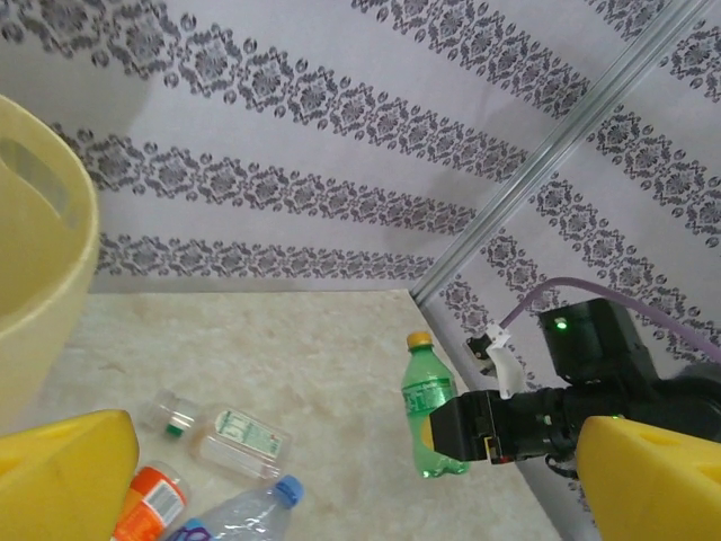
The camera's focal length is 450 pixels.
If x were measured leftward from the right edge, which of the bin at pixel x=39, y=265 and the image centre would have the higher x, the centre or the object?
The object

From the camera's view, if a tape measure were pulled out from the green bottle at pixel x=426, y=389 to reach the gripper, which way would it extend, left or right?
Left

